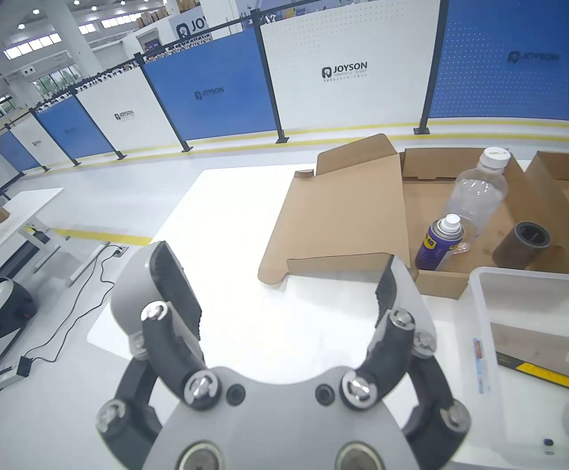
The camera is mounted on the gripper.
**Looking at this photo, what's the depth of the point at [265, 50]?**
1.91 meters

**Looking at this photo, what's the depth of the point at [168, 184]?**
2.46 meters

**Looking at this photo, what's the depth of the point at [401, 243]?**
0.33 meters

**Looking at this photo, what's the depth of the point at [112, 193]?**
2.69 meters

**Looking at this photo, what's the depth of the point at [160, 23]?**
2.31 meters

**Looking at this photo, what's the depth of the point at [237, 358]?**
0.34 meters

